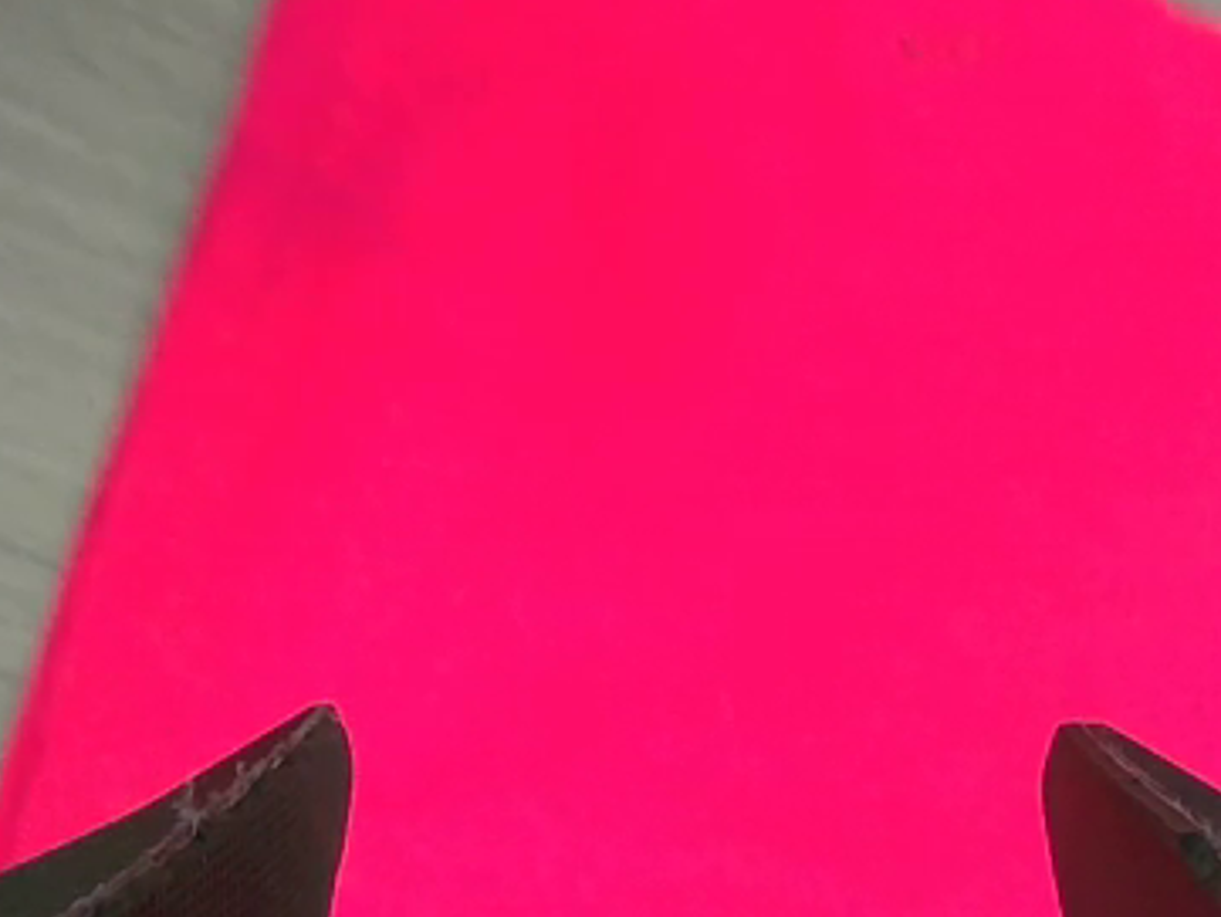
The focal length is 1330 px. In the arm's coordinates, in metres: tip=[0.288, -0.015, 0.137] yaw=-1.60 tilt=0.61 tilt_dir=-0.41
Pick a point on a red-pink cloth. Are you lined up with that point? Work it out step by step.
Red-pink cloth: pixel (769, 353)
Going straight down, the gripper lands at: (555, 475)
Error right in the image ≈ 0.043 m
Error up in the image ≈ 0.022 m
Image right, in the arm's axes = (cos(yaw), sin(yaw)) = (cos(-1.60), sin(-1.60)) = (-0.029, -1.000)
Image up, in the arm's axes = (-sin(yaw), cos(yaw)) = (1.000, -0.029)
Move = error right × image right + error up × image up = 0.043 × (-0.029, -1.000) + 0.022 × (1.000, -0.029) = (0.021, -0.044) m
New position = tip + move = (0.288, -0.015) + (0.021, -0.044) = (0.309, -0.059) m
Length of the move = √(0.021² + (-0.044)²) = 0.049 m
Lined up (within 0.02 m)? 0.049 ≥ 0.02, so no
